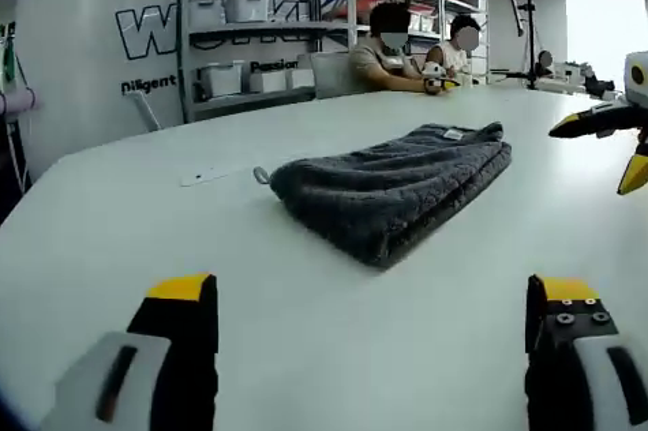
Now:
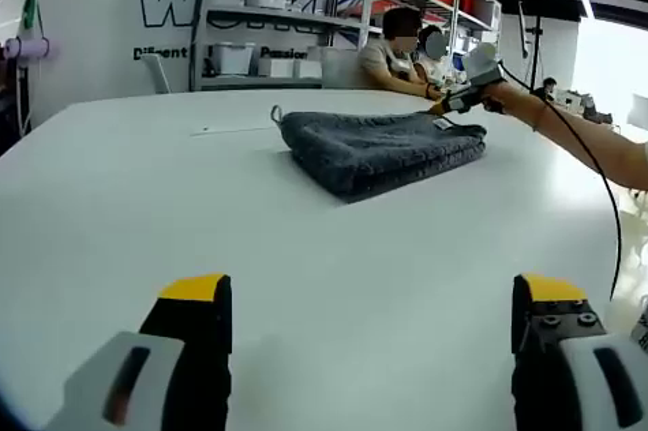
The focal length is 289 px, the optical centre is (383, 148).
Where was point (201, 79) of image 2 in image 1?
[193, 105]
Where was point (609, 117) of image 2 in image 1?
[611, 85]
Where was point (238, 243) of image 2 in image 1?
[259, 352]
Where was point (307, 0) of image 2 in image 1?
[290, 8]
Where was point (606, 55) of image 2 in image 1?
[597, 21]
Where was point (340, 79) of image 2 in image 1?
[334, 85]
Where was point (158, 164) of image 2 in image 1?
[150, 235]
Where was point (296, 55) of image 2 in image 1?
[287, 65]
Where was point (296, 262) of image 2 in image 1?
[337, 371]
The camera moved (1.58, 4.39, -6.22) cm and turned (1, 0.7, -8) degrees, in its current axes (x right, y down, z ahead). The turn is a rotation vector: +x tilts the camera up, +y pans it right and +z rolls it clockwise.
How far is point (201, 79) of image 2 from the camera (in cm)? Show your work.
Same point in image 1: (193, 105)
Lens distortion: too large to triangulate
Estimated depth ≈ 177.6 cm
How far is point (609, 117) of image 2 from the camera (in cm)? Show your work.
Same point in image 1: (611, 85)
Lens distortion: too large to triangulate
Estimated depth ≈ 255.1 cm
